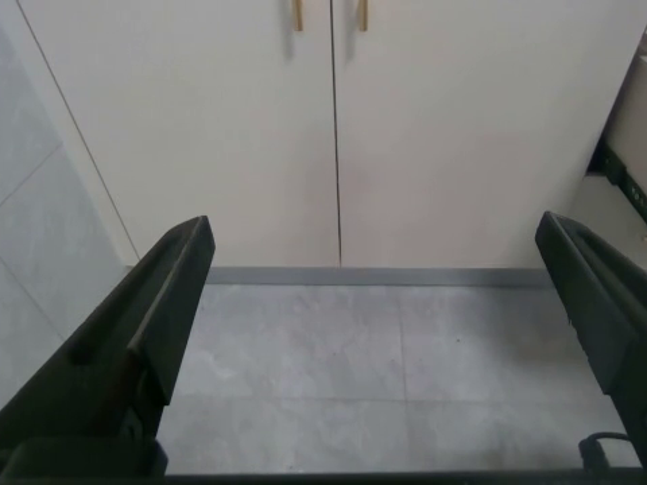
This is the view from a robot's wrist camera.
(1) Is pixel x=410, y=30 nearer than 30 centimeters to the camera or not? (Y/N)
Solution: N
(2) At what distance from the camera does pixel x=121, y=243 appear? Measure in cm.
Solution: 89.6 centimeters
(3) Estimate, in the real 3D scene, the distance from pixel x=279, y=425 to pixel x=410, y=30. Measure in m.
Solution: 0.684 meters
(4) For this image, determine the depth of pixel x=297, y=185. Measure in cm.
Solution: 78.4 centimeters
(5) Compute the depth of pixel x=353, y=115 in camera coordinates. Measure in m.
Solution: 0.687 meters
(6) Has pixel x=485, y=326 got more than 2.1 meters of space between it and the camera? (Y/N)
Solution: N
